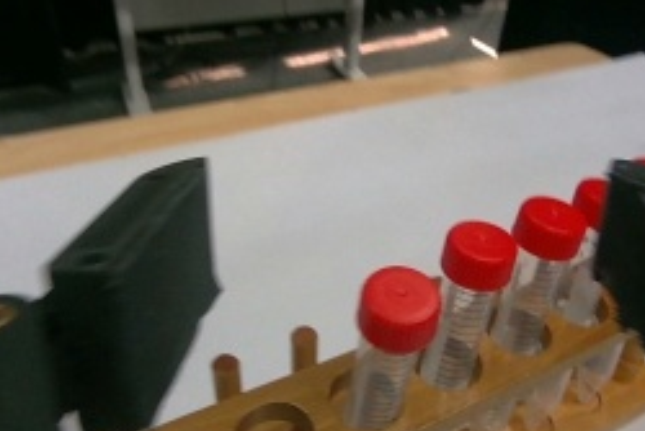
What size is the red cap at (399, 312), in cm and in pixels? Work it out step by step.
Real size ≈ 2.1 cm
Endpoints: (399, 267), (399, 352)
Size in pixels = 352 - 267 = 85 px
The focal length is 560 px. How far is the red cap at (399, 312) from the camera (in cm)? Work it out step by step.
Depth = focal length × real size / size in pixels = 560 × 2.1 / 85 = 13.8 cm
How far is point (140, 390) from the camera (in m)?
0.068
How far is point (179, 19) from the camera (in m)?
1.703
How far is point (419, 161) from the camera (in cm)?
44.3
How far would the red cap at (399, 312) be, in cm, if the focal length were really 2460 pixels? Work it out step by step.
Depth = focal length × real size / size in pixels = 2460 × 2.1 / 85 = 60.8 cm
